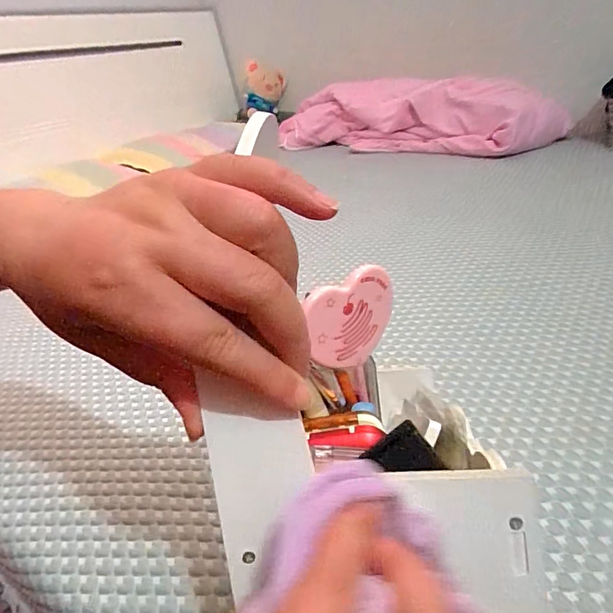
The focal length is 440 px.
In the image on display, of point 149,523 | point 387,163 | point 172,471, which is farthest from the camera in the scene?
point 387,163

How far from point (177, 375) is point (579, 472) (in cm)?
38.6

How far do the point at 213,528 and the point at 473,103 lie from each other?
1.54 metres

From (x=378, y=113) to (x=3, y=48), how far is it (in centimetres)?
139.1

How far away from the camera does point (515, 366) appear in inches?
20.67

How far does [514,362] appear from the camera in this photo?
53.0 cm

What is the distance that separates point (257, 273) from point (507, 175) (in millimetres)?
1422

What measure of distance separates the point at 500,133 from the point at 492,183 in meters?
0.15

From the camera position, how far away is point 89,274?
0.499 feet

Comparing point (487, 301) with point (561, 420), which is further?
point (487, 301)

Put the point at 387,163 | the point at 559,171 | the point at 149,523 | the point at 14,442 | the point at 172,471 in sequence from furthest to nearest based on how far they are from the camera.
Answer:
the point at 387,163 → the point at 559,171 → the point at 14,442 → the point at 172,471 → the point at 149,523

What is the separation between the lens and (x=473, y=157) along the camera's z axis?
1.42 metres

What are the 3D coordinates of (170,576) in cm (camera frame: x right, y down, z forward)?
(-11.2, 22.2, 36.2)

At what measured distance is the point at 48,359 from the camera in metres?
0.64

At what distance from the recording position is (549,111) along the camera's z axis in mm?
1367

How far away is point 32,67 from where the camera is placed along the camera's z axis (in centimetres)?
169.8

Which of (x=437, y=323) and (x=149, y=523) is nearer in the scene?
(x=149, y=523)

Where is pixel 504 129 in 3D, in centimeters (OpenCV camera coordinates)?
(59.3, -52.9, 132.0)

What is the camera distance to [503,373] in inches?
20.32

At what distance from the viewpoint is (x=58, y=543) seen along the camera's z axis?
403mm

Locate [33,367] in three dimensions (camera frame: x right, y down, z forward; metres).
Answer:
(-0.385, 0.086, 0.622)

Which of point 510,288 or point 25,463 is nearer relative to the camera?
point 25,463

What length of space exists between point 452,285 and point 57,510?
1.937ft
